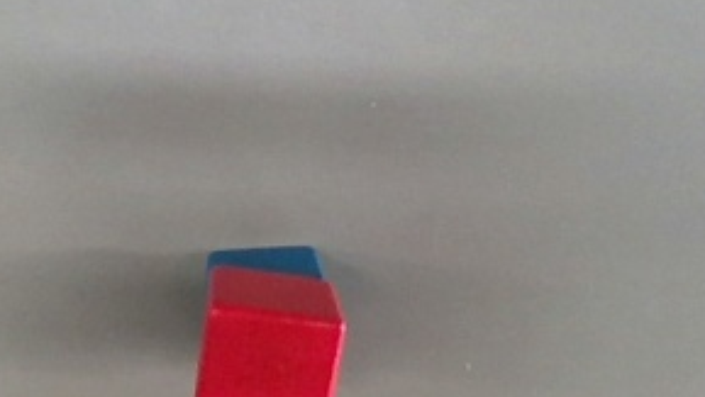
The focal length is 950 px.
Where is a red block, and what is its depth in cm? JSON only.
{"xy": [267, 366], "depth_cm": 34.2}
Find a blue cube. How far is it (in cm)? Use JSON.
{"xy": [262, 261], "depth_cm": 41.9}
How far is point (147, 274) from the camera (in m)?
0.435
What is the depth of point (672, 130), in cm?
41.9
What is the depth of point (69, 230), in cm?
43.0
